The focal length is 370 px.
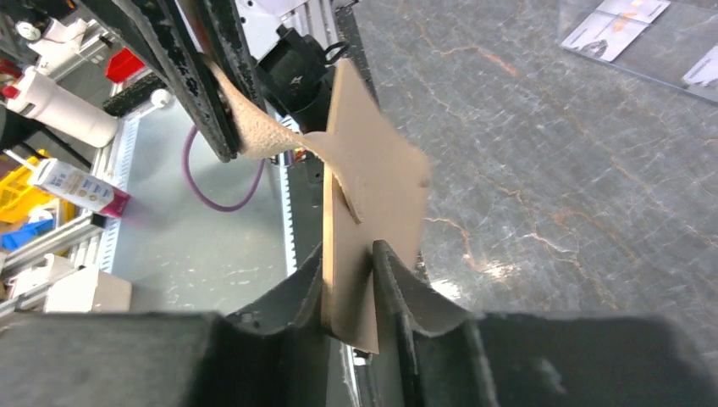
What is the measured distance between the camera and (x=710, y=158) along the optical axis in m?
0.310

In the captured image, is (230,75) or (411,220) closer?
(230,75)

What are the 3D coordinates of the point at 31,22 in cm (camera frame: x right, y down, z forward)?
(-91.1, -51.0, 101.8)

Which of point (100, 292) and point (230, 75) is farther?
point (100, 292)

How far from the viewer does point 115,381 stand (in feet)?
0.100

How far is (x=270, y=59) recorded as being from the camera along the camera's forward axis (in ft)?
1.265

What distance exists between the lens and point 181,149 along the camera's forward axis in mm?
653

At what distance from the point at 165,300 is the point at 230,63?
20.30 inches

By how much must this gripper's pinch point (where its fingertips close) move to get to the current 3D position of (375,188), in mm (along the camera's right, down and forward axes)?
(9, -24, 3)

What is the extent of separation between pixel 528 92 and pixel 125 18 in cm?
40.9

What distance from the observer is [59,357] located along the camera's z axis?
1.25 inches

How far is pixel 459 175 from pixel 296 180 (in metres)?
0.217

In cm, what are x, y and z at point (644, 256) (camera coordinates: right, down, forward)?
(23.9, 4.3, 30.1)

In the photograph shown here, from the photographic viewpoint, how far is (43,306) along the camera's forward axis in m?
0.607

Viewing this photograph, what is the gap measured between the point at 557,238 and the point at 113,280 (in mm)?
575

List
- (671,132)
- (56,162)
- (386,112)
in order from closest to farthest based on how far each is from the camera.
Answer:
(671,132) → (386,112) → (56,162)

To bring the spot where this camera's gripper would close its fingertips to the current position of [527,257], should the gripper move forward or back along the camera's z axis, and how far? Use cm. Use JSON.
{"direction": "forward", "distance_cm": 19.0}

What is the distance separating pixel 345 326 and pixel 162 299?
0.494 meters

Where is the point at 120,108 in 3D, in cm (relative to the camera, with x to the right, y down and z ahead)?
(-52.4, -21.4, 80.3)

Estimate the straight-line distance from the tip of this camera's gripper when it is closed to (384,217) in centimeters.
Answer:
1.8

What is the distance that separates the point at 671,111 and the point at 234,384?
0.442 metres

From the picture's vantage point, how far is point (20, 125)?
1576 mm

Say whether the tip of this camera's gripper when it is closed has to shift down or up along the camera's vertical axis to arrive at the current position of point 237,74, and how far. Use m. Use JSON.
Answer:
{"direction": "up", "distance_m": 0.049}

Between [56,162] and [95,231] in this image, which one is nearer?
[56,162]

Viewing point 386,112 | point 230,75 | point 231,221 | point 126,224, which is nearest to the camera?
point 230,75

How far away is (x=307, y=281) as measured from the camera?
0.319 ft

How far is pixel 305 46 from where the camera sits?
39.8 cm
